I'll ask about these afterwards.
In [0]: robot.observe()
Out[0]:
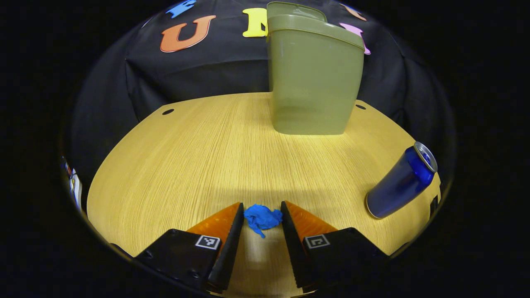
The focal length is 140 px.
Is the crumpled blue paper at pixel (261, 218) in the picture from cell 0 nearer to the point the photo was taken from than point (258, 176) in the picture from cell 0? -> Yes.
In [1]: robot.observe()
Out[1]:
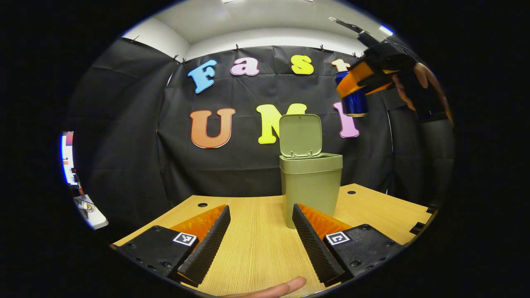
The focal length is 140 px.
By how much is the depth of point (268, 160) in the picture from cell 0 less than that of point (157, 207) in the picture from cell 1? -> 37.0 cm.
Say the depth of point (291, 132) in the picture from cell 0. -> 25.2 cm.
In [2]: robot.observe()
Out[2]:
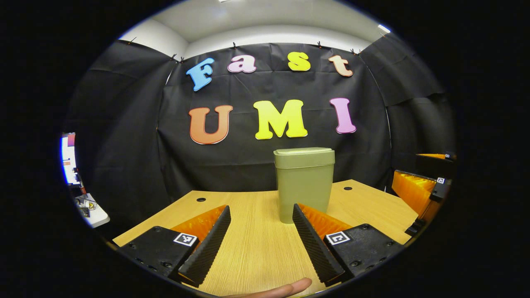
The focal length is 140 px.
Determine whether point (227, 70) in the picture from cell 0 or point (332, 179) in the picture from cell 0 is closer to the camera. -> Point (332, 179) in the picture from cell 0.
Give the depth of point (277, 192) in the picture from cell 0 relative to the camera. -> 15.6 cm.
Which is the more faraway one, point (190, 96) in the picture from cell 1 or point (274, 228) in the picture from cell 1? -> Point (190, 96) in the picture from cell 1.
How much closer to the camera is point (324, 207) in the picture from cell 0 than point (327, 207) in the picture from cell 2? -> 24.4 cm.
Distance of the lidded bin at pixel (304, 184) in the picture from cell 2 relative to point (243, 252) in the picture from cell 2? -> 28.2 cm.
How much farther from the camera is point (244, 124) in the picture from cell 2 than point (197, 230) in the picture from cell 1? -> 72.2 cm.
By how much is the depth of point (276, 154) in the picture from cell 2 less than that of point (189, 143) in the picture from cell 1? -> 35.5 cm.
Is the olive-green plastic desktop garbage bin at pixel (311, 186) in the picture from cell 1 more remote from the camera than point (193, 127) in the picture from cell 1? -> No.
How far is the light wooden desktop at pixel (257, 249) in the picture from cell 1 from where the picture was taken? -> 27.4 cm.
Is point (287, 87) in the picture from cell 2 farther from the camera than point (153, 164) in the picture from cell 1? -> Yes.
